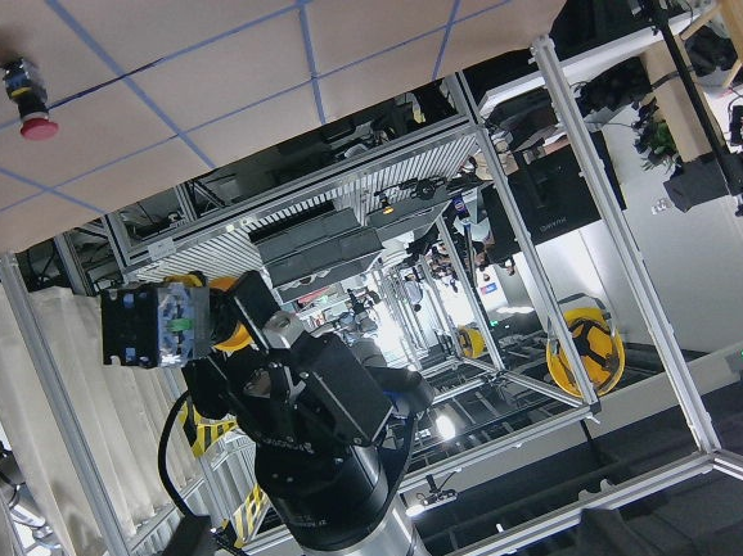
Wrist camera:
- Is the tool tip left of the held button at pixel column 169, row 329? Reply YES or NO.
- NO.
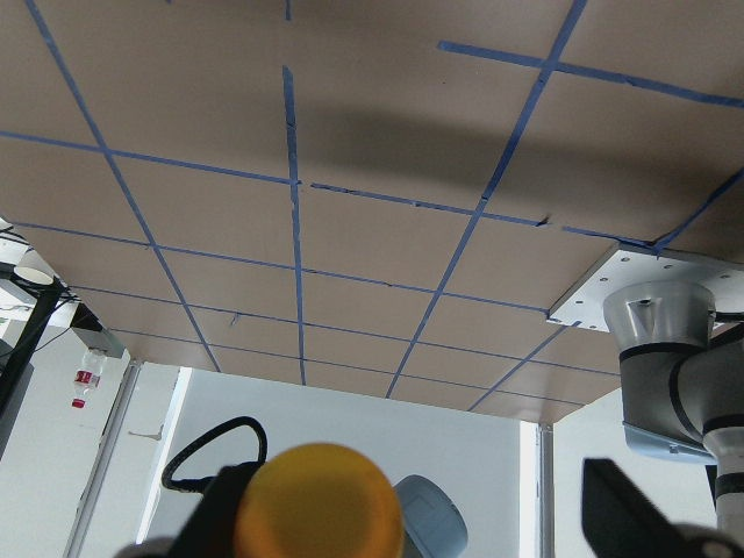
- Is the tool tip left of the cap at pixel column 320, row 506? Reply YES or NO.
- NO.
